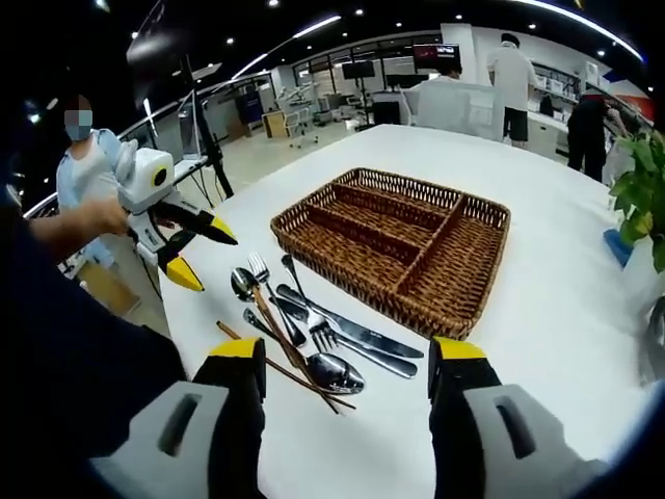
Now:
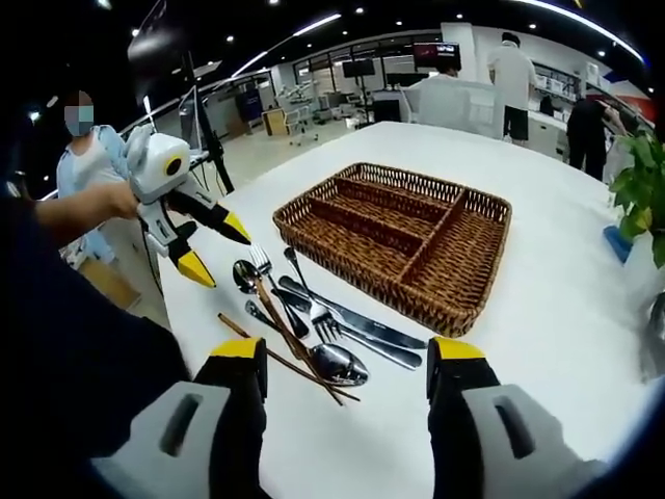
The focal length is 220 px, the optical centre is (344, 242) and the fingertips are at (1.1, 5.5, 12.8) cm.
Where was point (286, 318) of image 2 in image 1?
[284, 327]
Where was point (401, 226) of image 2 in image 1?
[399, 233]
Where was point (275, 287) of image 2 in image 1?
[273, 295]
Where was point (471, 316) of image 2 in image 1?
[466, 326]
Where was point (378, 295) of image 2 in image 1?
[375, 304]
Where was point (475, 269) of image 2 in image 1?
[472, 277]
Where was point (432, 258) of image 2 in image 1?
[430, 266]
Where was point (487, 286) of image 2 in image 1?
[484, 295]
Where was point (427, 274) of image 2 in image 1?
[424, 283]
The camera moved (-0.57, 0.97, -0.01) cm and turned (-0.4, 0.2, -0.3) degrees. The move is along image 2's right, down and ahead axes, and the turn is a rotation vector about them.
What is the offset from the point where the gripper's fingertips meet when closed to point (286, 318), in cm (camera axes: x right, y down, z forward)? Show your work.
In image 1: (284, 327)
Lens distortion: small
Corrected for the turn = (284, 327) rotated by (0.4, -0.2, 0.3) degrees = (283, 325)
Parallax in y = 325 − 318 = 7 px, too small to triangulate
Depth ≈ 27.1 cm
Right of the camera ≈ -7.6 cm
Down from the camera ≈ 10.1 cm
From the fingertips = (right, down, depth) − fingertips = (-7.6, 10.1, 27.1) − (1.1, 5.5, 12.8) = (-8.7, 4.6, 14.3) cm
Is that point where the fingertips would close? no
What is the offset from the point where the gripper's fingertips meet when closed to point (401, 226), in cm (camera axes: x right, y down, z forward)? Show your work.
In image 1: (399, 233)
Lens distortion: small
Corrected for the turn = (399, 233) rotated by (0.4, -0.2, 0.3) degrees = (398, 232)
Parallax in y = 232 − 226 = 6 px, too small to triangulate
Depth ≈ 36.6 cm
Right of the camera ≈ 9.7 cm
Down from the camera ≈ -2.8 cm
From the fingertips = (right, down, depth) − fingertips = (9.7, -2.8, 36.6) − (1.1, 5.5, 12.8) = (8.6, -8.3, 23.8) cm
Is that point where the fingertips would close? no
